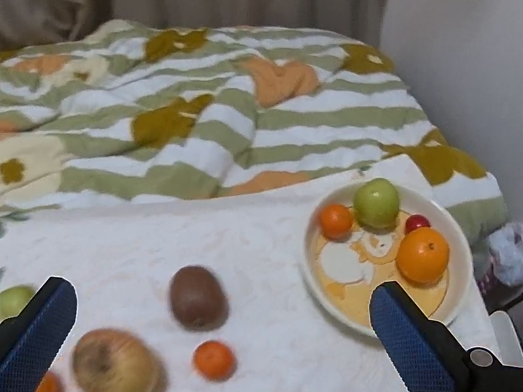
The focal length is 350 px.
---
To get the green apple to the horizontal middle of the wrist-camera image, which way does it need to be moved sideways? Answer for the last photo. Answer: Left.
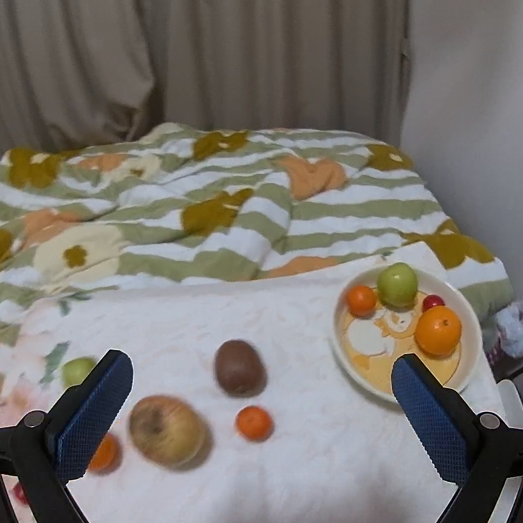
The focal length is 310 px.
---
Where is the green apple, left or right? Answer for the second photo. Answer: Right.
